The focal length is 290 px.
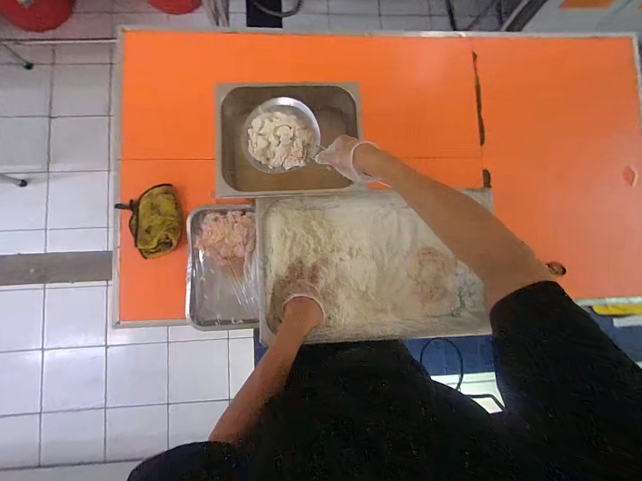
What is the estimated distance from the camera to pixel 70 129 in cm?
162.9

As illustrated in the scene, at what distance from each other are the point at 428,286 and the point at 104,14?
2244mm

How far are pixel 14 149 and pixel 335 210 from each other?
5.822 feet

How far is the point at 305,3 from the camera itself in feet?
5.56

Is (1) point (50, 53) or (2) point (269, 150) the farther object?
(1) point (50, 53)

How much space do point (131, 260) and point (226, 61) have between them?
57.7 cm

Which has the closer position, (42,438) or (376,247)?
(376,247)

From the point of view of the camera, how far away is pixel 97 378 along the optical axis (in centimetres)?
149.7

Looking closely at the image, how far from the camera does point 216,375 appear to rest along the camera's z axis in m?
1.53

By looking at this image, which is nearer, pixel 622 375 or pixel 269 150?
pixel 622 375

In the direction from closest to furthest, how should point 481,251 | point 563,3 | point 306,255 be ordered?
point 481,251, point 306,255, point 563,3

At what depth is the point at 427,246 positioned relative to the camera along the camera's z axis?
2.521 feet

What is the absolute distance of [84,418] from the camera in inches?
58.40

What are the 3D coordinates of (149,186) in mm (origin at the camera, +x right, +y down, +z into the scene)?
(-453, -143, 777)

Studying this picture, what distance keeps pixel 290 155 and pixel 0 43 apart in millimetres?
1984

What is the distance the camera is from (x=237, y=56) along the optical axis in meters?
0.79

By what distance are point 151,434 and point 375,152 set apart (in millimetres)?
1748

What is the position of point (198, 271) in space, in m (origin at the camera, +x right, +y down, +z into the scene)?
(-0.301, 0.077, 0.723)

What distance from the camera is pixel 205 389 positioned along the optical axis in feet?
4.97

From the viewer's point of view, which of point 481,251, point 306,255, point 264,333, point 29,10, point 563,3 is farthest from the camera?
point 29,10

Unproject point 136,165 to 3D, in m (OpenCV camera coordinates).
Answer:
(-0.477, -0.194, 0.764)

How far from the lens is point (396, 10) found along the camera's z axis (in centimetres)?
171.3

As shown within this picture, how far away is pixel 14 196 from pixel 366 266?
6.235ft
